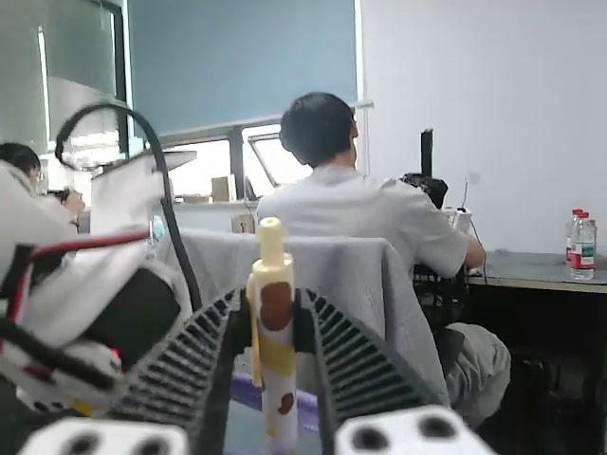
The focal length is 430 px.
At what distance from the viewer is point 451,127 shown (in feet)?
6.195

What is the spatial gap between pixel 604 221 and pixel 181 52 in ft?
8.315

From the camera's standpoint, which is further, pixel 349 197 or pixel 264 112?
pixel 264 112

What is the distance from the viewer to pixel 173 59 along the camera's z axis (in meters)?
2.884

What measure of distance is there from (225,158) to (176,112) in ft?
1.979

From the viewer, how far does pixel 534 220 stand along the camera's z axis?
67.40 inches

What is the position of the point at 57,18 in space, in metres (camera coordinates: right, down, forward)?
(-1.636, -1.397, 2.917)

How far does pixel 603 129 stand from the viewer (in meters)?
1.549

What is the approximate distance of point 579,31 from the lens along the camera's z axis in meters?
1.588

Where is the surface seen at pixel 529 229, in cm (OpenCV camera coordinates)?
(92.7, 2.4, 172.4)

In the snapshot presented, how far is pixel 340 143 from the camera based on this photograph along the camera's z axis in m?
0.932

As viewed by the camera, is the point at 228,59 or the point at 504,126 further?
the point at 228,59

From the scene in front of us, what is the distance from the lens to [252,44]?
8.277 feet

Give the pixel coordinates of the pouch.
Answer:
[308,407]

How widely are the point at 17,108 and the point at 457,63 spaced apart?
8.526ft

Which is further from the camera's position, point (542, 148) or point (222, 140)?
point (222, 140)

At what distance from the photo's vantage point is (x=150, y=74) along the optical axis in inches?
118.60

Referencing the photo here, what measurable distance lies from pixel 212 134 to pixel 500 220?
68.52 inches
